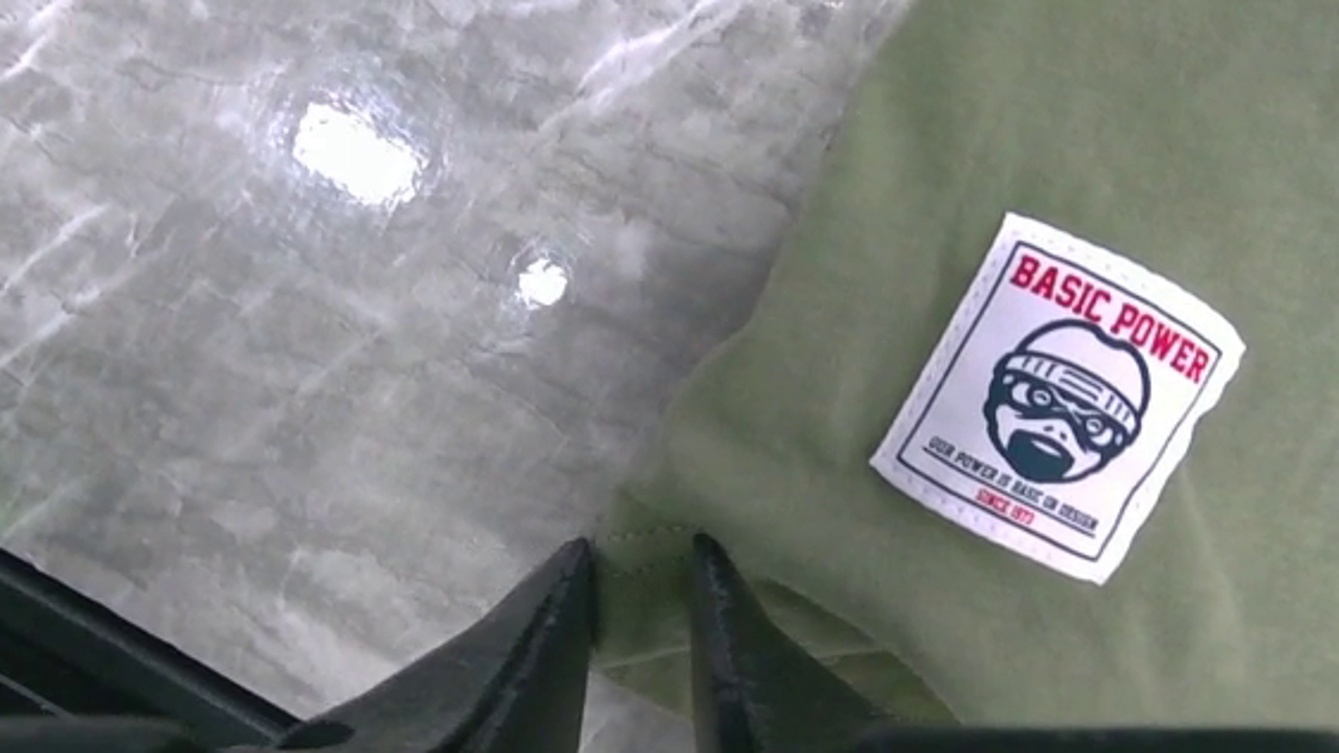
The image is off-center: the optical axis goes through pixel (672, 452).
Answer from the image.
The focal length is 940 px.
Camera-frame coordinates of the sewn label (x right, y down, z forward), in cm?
5.1, -0.3, 12.8
